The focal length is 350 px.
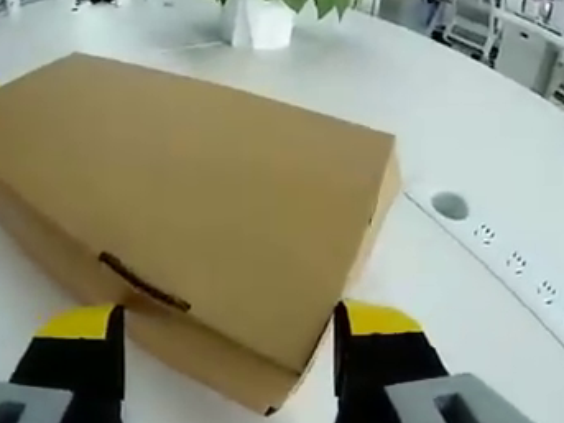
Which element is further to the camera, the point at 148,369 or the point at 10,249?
the point at 10,249

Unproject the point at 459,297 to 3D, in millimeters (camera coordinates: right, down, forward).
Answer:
(132, 67, 227)

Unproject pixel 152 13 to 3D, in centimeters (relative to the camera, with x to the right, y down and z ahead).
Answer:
(-33.3, -51.7, 75.7)

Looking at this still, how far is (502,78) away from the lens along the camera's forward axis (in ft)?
2.143

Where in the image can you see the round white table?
[522, 376]

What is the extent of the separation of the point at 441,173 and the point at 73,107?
0.339 metres

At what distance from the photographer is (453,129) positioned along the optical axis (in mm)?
418

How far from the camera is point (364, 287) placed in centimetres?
23.1

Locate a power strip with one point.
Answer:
[522, 269]

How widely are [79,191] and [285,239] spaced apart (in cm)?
9.1

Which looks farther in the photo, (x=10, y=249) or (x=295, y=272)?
(x=10, y=249)

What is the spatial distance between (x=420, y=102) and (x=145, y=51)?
1.521 ft

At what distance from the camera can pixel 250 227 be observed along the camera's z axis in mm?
132

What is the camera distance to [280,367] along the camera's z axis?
0.326ft

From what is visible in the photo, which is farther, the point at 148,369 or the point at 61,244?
the point at 148,369

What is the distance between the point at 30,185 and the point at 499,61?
303.2cm

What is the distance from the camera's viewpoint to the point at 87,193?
0.133 m

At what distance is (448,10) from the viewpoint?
8.078 ft

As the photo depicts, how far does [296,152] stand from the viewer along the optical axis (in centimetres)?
16.9

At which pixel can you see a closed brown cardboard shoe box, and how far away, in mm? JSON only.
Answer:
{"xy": [176, 203], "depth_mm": 137}
